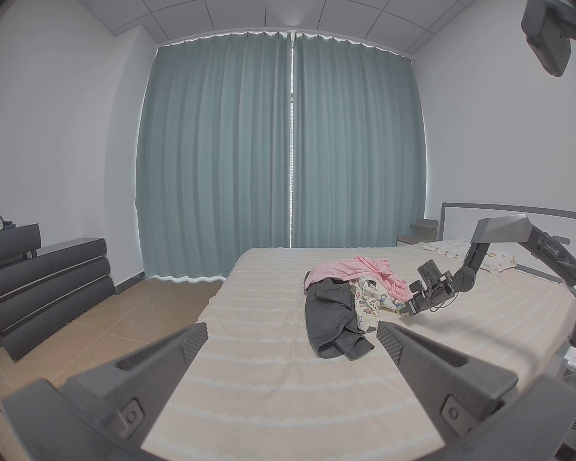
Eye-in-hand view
**what depth is the spot at (279, 258) at
I need it in m. Use a full sentence.**
The camera sees the spot at (279, 258) at a depth of 1.22 m.

**Say the depth of the spot at (189, 241). I need it in m. Use a full sentence.**
The estimated depth of the spot at (189, 241) from the camera is 1.73 m.

**Is the spot at (228, 386) or the spot at (211, 97) the nearer one? Use a full sentence.**
Of the spot at (228, 386) and the spot at (211, 97), the one in front from the camera's view is the spot at (228, 386).

**Depth to the spot at (247, 103), please. I need it in m. Use a full sentence.**
The estimated depth of the spot at (247, 103) from the camera is 1.58 m.

**What's the range from the camera to the spot at (322, 150) in m? Use a full sentence.**
The distance from the camera to the spot at (322, 150) comes out to 1.69 m.

**Can you measure the spot at (211, 97) to the spot at (322, 150) in m? Use a full sentence.**
A straight line from the spot at (211, 97) to the spot at (322, 150) would be 1.28 m long.

**Estimate the distance from the camera to the spot at (226, 294). I need it in m. Use a full sentence.**
The camera sees the spot at (226, 294) at a depth of 0.70 m.

**Find the real distance, not the image one, between the spot at (279, 258) and the spot at (189, 241). I need it in m. Use a full sentence.**
The distance of the spot at (279, 258) from the spot at (189, 241) is about 1.08 m.

